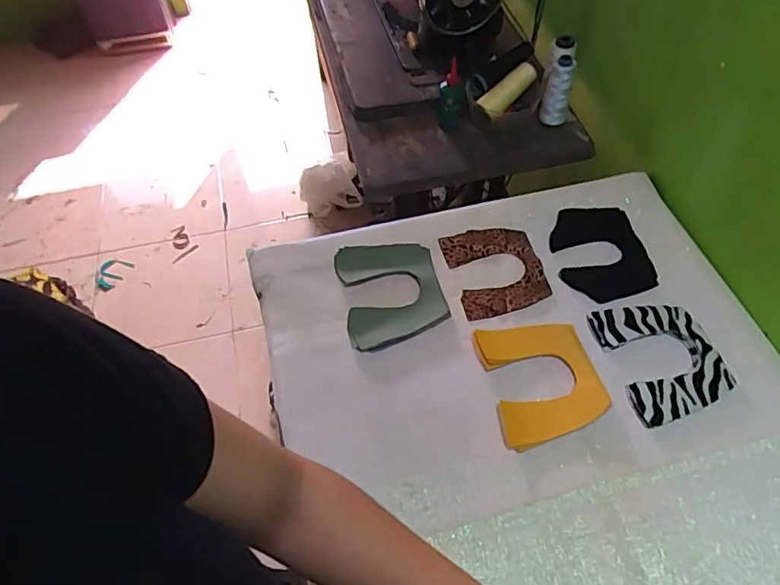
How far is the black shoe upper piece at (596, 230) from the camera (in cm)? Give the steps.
Opposite edges: (551, 251), (647, 252)
Actual span ≈ 13.3 cm
Apparent span = √((647 - 551)² + (252 - 251)²) = 96 px
Focal length ≈ 560 px
Depth = focal length × actual span / apparent span = 560 × 13.3 / 96 = 77.6 cm
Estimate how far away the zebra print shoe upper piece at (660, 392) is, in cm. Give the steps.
Opposite edges: (622, 306), (684, 417)
Actual span ≈ 15.3 cm
Apparent span = √((684 - 622)² + (417 - 306)²) = 127 px
Depth = focal length × actual span / apparent span = 560 × 15.3 / 127 = 67.5 cm
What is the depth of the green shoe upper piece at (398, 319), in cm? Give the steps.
Opposite edges: (359, 245), (380, 349)
Actual span ≈ 14.0 cm
Apparent span = √((380 - 359)² + (349 - 245)²) = 106 px
Depth = focal length × actual span / apparent span = 560 × 14.0 / 106 = 74.0 cm
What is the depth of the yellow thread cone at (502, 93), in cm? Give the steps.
Opposite edges: (532, 65), (485, 112)
Actual span ≈ 10.9 cm
Apparent span = √((532 - 485)² + (112 - 65)²) = 66 px
Depth = focal length × actual span / apparent span = 560 × 10.9 / 66 = 92.5 cm
